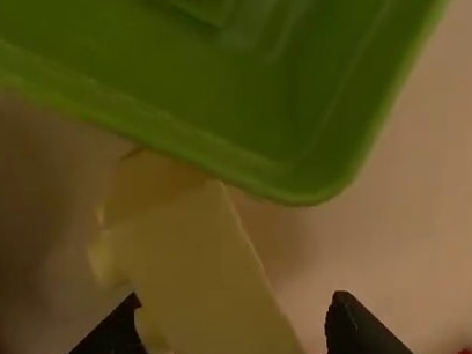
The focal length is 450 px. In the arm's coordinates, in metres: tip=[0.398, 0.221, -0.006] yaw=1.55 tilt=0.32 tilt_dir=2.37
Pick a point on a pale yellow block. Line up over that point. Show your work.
Pale yellow block: at (203, 288)
Where the gripper would land: (239, 317)
Offset right in the picture ~ -0.010 m
Offset up in the picture ~ 0.020 m
Picture right, in the arm's axes = (cos(yaw), sin(yaw)) = (cos(1.55), sin(1.55)) = (0.021, 1.000)
Picture up, in the arm's axes = (-sin(yaw), cos(yaw)) = (-1.000, 0.021)
Move = offset right * picture right + offset up * picture up = -0.010 * (0.021, 1.000) + 0.020 * (-1.000, 0.021) = (-0.020, -0.010) m
New position = tip + move = (0.398, 0.221) + (-0.020, -0.010) = (0.378, 0.211) m
Length of the move = sqrt((-0.020)**2 + (-0.010)**2) = 0.022 m
Lined up before moving (within 0.02 m)? 0.022 >= 0.02, so no
